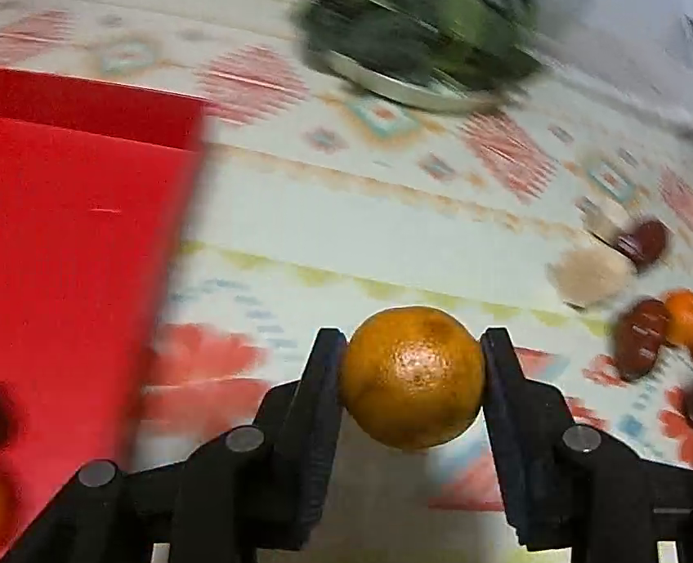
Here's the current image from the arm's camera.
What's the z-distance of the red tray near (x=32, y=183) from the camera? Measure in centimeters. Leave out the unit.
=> 21.3
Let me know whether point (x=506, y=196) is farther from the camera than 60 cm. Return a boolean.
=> False
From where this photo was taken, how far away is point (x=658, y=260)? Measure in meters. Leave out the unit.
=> 0.270
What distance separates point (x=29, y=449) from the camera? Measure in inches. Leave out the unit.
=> 5.8
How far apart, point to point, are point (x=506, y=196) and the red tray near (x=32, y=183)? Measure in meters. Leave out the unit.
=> 0.272
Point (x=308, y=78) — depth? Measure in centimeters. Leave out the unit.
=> 32.6
